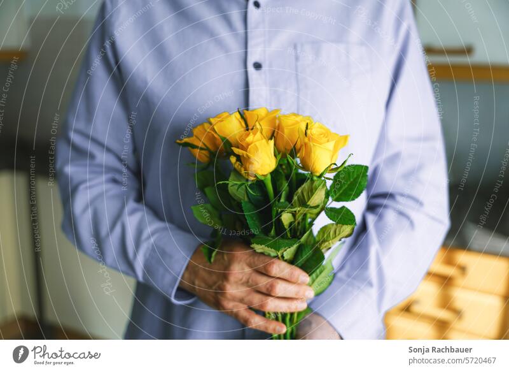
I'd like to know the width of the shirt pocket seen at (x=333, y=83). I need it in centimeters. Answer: Best guess: 10.5 centimeters.
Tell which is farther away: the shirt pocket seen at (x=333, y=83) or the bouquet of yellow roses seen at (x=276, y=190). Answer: Farther: the shirt pocket
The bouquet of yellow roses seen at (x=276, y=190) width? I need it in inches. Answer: Around 9.4 inches across.
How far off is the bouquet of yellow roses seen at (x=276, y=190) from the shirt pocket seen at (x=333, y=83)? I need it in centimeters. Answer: Around 20.6 centimeters.
